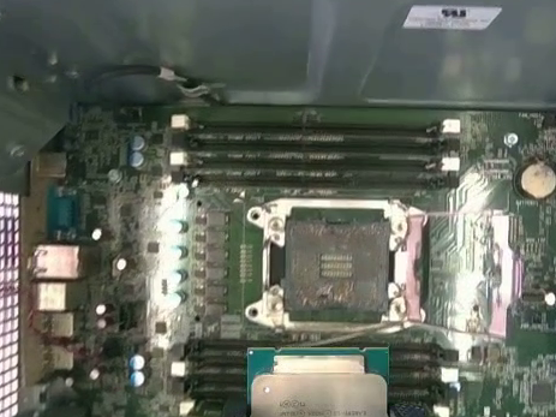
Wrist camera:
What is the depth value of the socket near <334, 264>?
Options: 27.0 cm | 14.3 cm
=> 27.0 cm
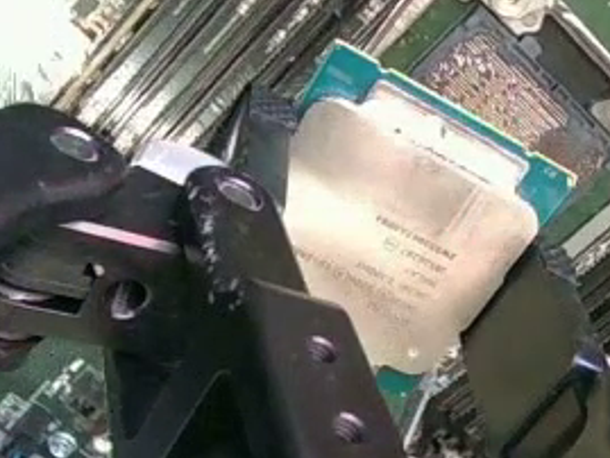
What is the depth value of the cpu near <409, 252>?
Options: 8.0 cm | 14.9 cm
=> 14.9 cm
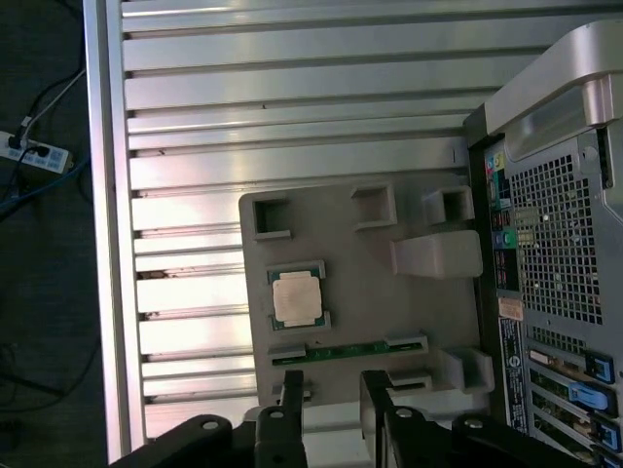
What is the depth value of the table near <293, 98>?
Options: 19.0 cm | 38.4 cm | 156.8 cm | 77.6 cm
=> 38.4 cm
